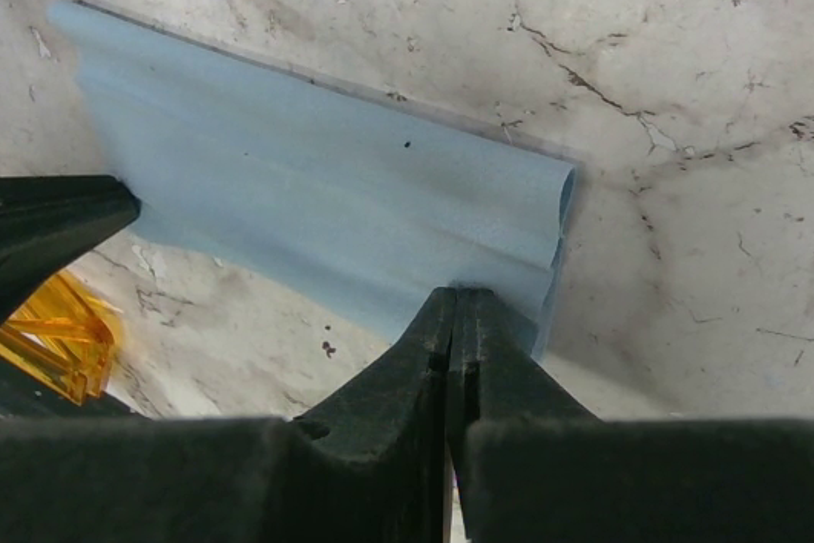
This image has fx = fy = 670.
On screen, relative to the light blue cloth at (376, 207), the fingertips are lower.
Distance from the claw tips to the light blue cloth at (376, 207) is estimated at 0.029 meters.
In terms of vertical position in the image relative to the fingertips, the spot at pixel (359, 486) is further down.
